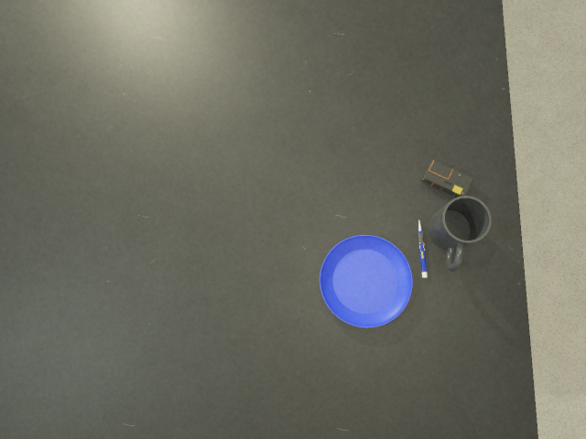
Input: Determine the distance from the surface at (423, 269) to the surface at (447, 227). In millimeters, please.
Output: 77 mm
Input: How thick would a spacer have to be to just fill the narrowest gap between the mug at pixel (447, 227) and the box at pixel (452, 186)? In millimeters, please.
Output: 18 mm
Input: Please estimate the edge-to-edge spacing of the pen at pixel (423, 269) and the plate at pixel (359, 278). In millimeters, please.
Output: 21 mm
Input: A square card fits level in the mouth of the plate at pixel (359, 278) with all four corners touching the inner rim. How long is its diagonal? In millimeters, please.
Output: 136 mm
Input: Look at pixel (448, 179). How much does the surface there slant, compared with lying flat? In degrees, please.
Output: 0 degrees
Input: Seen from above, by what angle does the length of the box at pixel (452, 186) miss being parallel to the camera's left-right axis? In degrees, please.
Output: 27 degrees
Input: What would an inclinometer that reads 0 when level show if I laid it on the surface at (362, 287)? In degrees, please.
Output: 0 degrees
